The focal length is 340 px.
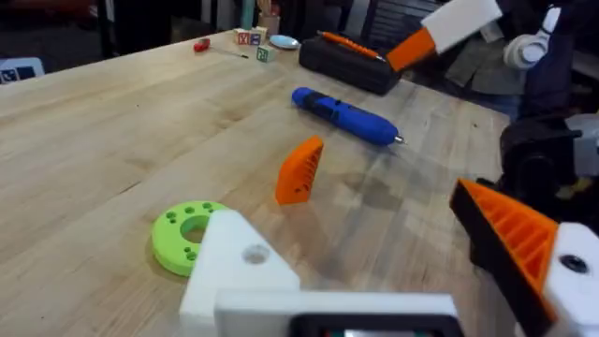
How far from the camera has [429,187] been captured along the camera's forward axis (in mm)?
515

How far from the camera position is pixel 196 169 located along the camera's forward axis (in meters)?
0.44

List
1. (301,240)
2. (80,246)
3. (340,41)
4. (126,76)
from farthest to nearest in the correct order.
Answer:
(340,41)
(126,76)
(301,240)
(80,246)

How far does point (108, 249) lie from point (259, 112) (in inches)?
13.81

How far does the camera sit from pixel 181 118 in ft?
1.76

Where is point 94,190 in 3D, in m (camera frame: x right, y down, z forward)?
(-0.225, 0.021, 0.379)

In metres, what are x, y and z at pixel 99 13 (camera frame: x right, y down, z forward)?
(-1.404, -1.127, 2.423)

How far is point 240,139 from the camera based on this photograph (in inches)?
20.47

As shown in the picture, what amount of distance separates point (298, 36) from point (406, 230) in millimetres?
1581

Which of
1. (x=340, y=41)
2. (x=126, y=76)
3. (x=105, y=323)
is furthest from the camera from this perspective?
(x=340, y=41)

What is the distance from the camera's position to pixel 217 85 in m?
0.66

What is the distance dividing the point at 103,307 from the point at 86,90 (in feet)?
1.34

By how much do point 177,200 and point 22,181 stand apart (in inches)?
6.45

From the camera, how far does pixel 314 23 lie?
1.81 metres

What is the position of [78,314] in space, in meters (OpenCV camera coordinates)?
(-0.173, 0.113, 0.269)

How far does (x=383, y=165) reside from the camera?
54.3 cm

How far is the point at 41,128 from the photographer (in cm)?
45.0

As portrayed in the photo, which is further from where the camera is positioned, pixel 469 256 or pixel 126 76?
pixel 126 76

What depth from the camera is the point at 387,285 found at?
0.35 metres

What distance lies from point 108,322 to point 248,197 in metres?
0.20

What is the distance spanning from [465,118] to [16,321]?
32.23 inches

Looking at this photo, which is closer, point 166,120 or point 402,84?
point 166,120

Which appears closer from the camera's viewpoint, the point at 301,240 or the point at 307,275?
the point at 307,275
